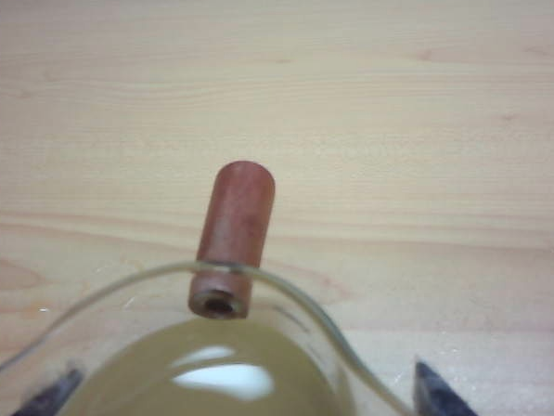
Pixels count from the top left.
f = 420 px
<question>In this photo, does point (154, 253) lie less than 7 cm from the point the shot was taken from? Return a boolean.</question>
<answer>false</answer>
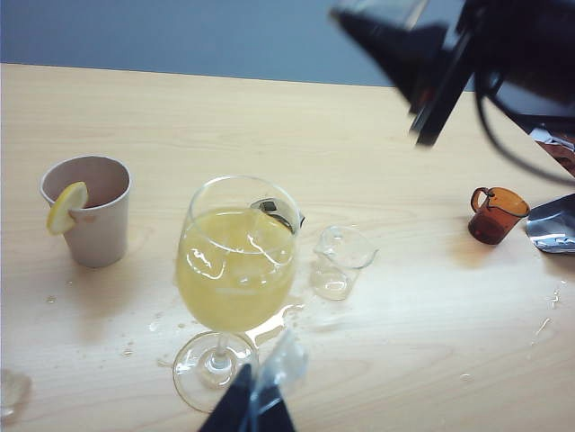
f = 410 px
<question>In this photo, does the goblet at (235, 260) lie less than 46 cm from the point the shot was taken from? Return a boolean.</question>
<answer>true</answer>
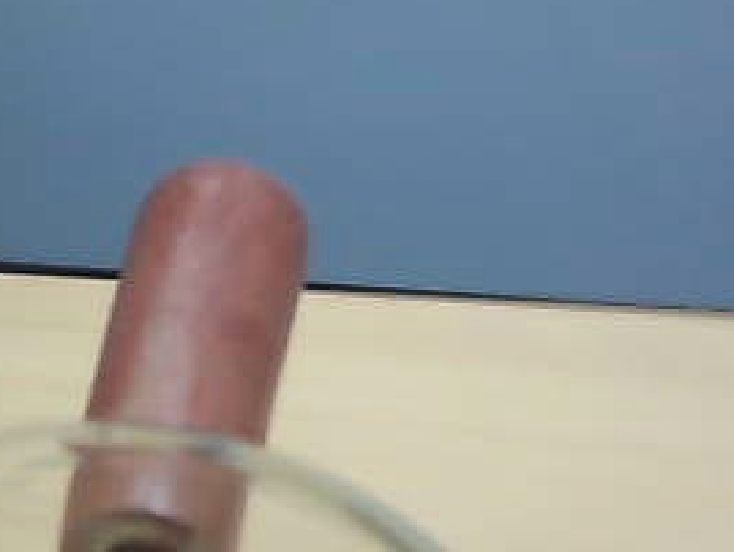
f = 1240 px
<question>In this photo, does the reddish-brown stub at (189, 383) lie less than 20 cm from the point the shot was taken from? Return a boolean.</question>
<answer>true</answer>
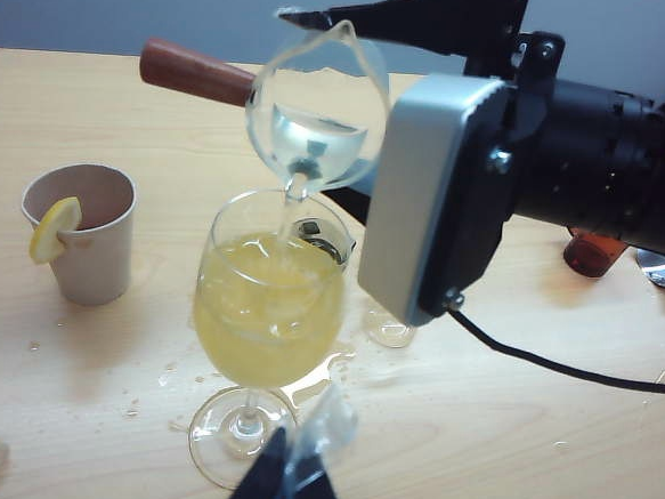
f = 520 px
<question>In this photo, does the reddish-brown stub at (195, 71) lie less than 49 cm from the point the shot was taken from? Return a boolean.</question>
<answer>true</answer>
